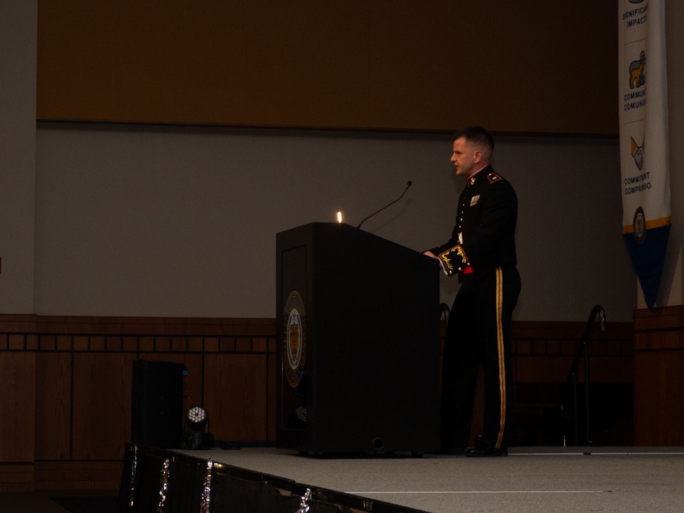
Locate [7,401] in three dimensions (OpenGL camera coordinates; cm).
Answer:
(-190, -82, -1224)

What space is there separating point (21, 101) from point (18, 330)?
54.3 inches

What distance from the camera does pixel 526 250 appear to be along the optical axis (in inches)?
540

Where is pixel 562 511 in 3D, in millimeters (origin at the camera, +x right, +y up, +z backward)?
(390, -452, -3804)

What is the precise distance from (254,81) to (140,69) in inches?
27.7

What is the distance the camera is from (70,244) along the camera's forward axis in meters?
12.9

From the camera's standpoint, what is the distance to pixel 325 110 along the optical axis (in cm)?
1326

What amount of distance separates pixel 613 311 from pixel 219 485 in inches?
328

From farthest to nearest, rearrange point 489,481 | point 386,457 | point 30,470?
point 30,470
point 386,457
point 489,481

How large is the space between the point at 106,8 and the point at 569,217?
3.25 m

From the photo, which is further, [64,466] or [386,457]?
[64,466]

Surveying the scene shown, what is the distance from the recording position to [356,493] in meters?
4.42

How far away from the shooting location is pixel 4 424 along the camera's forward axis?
12.2 metres

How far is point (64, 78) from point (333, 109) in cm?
167

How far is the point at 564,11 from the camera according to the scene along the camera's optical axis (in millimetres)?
13700

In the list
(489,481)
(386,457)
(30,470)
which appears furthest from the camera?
(30,470)

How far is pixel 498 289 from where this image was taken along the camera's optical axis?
7768 mm

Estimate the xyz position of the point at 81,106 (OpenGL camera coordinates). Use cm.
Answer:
(-156, 89, -1285)

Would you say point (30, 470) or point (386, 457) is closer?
point (386, 457)

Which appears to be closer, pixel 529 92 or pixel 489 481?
pixel 489 481

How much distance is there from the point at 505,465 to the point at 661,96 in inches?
190

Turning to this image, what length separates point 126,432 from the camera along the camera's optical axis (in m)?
12.8

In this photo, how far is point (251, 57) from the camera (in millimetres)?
13189
